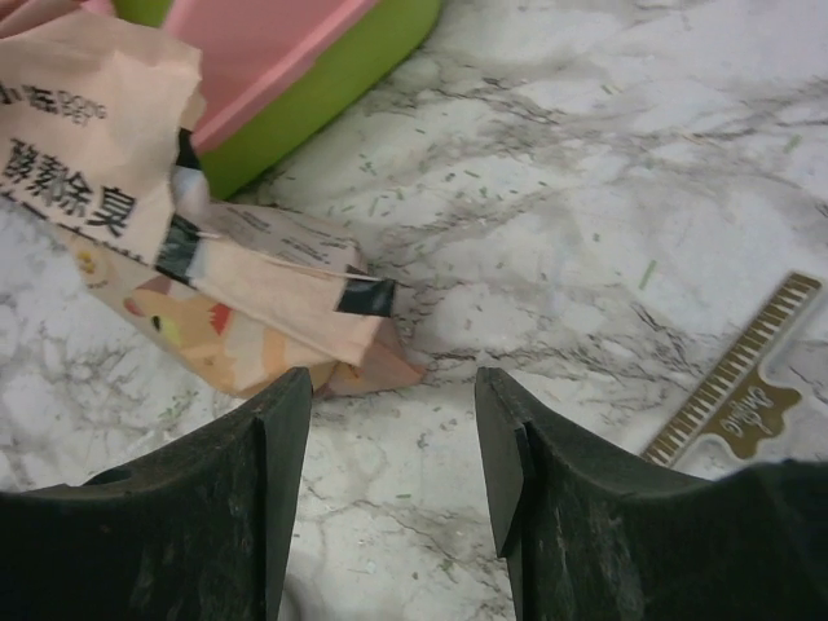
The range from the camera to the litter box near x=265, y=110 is thirty-six centimetres.
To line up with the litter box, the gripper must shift left.
